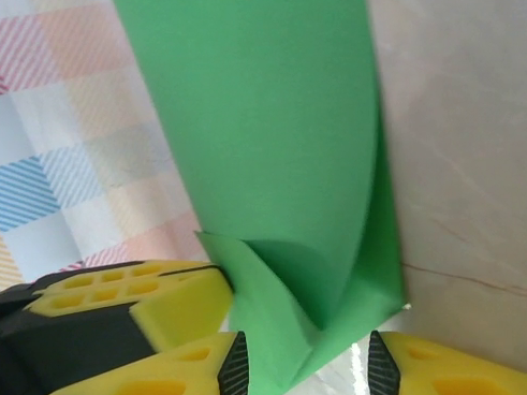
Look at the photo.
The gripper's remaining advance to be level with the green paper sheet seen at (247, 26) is 32 millimetres.
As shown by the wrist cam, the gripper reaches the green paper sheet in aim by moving up.
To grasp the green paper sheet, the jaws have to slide left.
